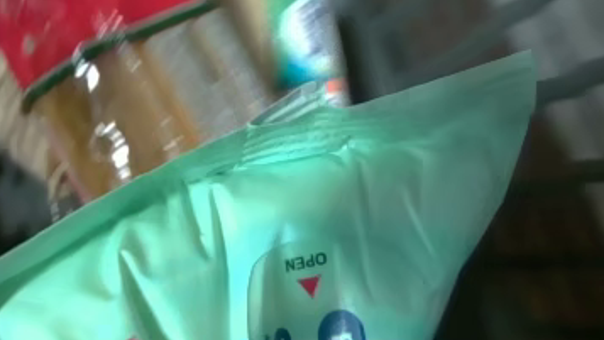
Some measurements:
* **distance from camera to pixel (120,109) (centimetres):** 20.9
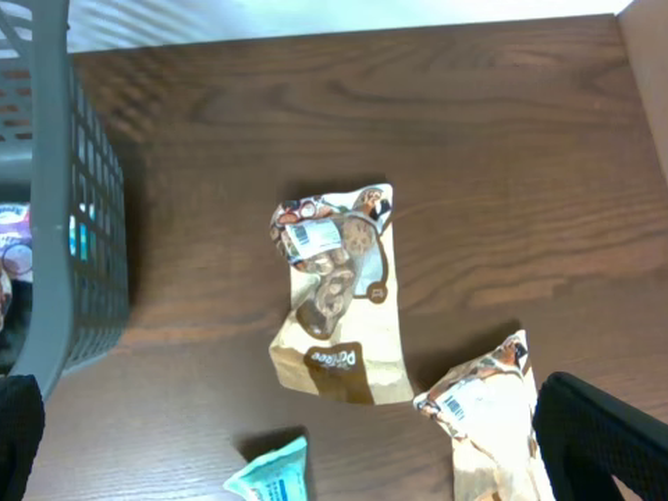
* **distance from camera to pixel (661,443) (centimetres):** 7.1
